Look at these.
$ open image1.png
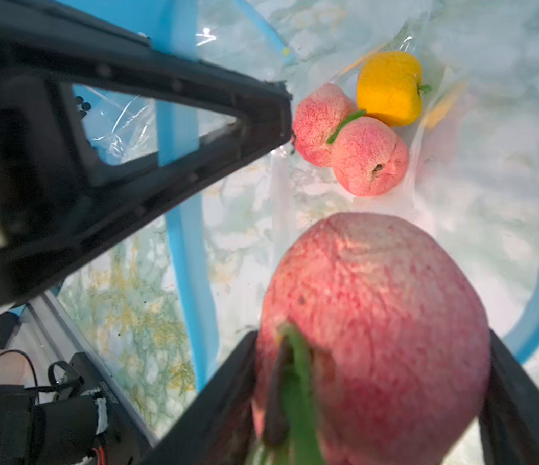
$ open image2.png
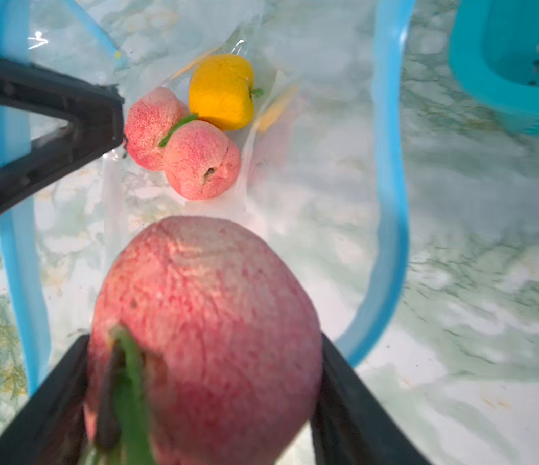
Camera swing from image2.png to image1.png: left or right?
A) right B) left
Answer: B) left
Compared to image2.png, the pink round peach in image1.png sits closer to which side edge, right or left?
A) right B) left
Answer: A) right
